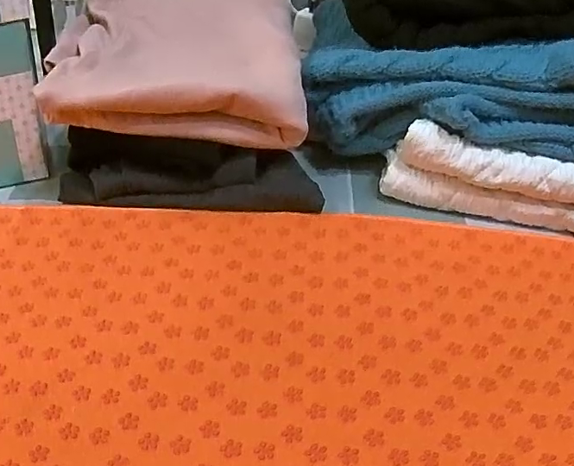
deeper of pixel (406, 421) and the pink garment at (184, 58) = the pink garment at (184, 58)
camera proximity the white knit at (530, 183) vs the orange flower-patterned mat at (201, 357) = the orange flower-patterned mat
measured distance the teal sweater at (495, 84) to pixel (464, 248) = 13.2 cm
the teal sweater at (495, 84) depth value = 48.0 cm
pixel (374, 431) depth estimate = 34.0 cm
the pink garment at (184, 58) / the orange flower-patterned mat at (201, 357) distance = 23.5 cm
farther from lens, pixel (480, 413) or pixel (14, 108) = pixel (14, 108)
